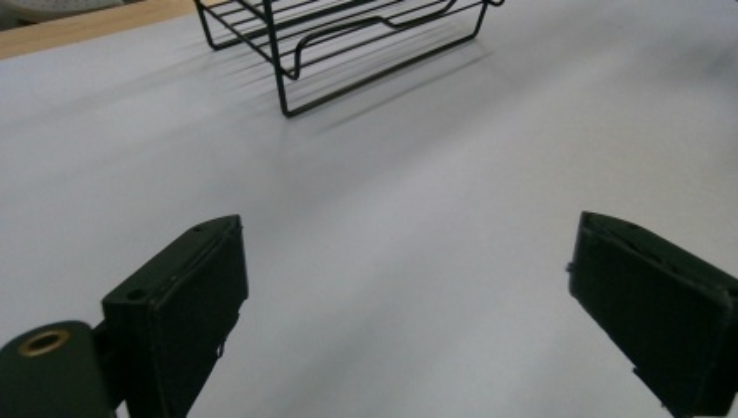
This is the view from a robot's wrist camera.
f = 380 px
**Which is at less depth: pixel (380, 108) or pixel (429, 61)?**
pixel (380, 108)

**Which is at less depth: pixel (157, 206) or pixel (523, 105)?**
pixel (157, 206)

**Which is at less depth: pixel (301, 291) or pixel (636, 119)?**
pixel (301, 291)

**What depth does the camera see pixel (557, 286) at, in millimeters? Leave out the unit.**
181

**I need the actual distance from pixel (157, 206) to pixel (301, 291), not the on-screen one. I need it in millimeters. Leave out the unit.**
94

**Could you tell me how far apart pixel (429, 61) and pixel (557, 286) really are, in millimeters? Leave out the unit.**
203

